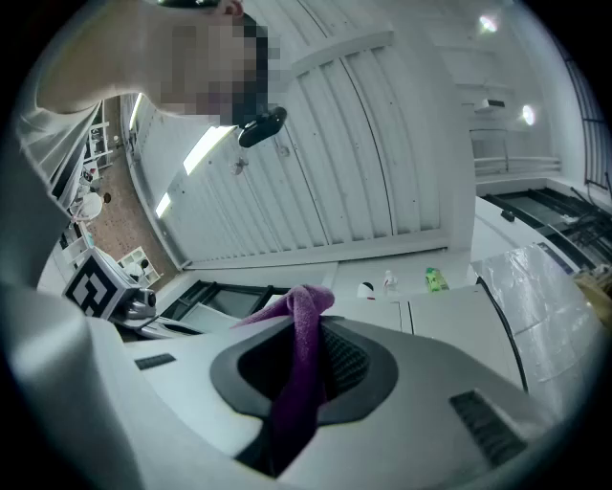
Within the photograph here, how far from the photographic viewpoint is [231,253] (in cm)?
246.9

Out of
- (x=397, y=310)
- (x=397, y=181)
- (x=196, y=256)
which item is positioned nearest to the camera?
(x=397, y=310)

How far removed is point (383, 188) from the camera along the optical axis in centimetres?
119.5

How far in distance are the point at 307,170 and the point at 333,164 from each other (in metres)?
0.264

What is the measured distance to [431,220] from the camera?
115.4 cm

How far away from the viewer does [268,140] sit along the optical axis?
130.3cm

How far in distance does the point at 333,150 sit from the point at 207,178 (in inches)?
72.42

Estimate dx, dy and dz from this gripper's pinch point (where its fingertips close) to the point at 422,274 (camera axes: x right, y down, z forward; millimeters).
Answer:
(943, 203, 877)

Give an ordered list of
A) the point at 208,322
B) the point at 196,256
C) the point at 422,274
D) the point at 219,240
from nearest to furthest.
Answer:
the point at 422,274 < the point at 208,322 < the point at 219,240 < the point at 196,256

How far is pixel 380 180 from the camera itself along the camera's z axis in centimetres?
117.5

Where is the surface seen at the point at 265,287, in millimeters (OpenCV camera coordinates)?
(-650, 693, 2134)

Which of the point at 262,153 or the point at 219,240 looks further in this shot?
the point at 219,240

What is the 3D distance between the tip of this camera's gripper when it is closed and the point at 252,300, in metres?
2.205

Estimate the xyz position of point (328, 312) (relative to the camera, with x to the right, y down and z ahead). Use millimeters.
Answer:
(78, 258, 502)

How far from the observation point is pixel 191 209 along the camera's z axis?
228.9cm

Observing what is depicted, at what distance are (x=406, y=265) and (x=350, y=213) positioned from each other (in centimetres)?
73.4

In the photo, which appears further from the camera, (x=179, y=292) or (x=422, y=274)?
(x=179, y=292)

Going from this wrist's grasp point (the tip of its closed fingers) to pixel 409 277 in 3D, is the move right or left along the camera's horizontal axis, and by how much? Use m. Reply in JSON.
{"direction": "right", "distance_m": 0.842}

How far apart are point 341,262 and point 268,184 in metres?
1.210

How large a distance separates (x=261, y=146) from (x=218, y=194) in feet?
3.411

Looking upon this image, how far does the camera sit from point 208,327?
170.2 centimetres

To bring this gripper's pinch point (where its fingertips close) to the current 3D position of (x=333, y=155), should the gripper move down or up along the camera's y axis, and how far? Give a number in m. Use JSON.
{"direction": "up", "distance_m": 0.859}

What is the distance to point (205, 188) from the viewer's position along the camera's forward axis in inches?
75.77

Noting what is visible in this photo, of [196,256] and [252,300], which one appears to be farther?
[196,256]

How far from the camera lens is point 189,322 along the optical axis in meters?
1.898

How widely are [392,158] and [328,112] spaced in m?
0.692

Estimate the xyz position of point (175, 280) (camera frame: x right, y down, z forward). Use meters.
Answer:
(-3.471, 1.003, 2.955)
